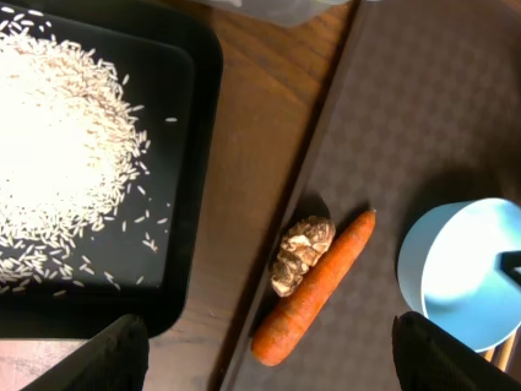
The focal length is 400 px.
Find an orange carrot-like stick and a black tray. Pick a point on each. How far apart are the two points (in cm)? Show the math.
Orange carrot-like stick: pixel (286, 325), depth ≈ 26.9 cm
Black tray: pixel (161, 47), depth ≈ 25.0 cm
Difference in the image plane ≈ 19.8 cm
Depth difference = 26.9 - 25.0 = 1.9 cm
Distance = √(difference in the image plane² + depth difference²) = √(19.8² + 1.9²) = 19.9 cm
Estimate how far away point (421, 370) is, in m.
0.081
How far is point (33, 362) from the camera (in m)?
0.247
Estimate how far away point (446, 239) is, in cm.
33.3
